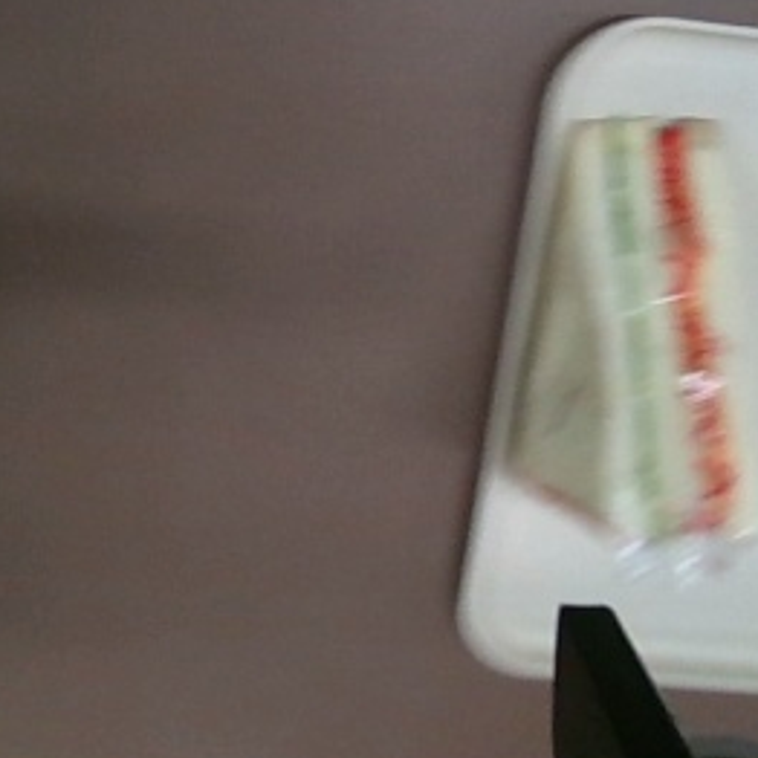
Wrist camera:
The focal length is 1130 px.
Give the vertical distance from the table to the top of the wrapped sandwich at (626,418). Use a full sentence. Measured up from the table, the highest point of the wrapped sandwich at (626,418) is at 90 millimetres.
